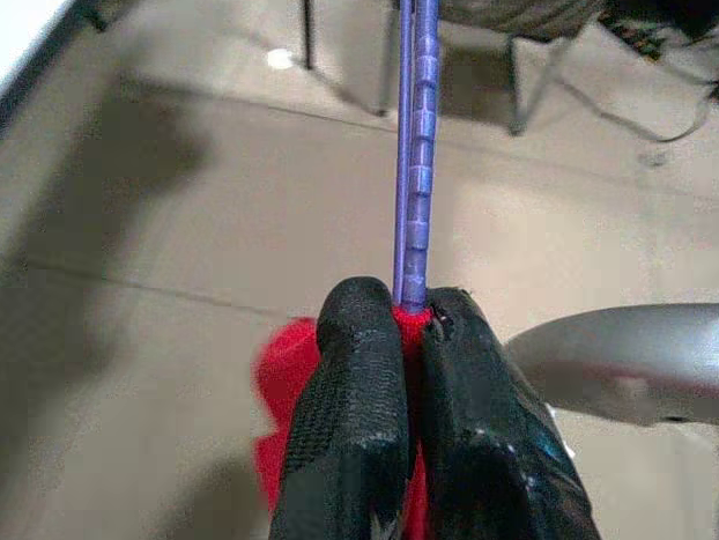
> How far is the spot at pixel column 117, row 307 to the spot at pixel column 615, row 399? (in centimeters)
88.3
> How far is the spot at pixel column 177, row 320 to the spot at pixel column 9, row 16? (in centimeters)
71.4
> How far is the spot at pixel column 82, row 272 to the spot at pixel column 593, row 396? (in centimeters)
95.3
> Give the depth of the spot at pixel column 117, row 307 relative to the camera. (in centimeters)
92.3
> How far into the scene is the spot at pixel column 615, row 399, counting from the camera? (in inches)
13.8
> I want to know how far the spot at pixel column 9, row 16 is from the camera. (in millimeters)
263
